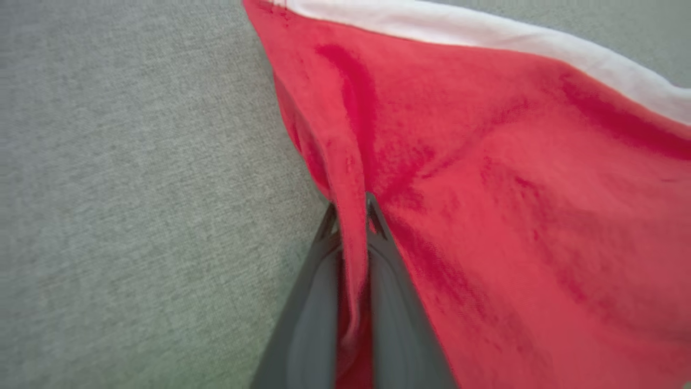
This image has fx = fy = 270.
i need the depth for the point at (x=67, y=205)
8.3 centimeters

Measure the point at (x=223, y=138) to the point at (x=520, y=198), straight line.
11.9 centimeters

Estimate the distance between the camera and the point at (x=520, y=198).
10.5 centimeters

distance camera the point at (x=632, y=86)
12.2 centimeters

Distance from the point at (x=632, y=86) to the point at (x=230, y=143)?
18.8 centimeters

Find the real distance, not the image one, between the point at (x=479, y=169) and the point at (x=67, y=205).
14.8 centimeters

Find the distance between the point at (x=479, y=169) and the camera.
10.6 centimeters

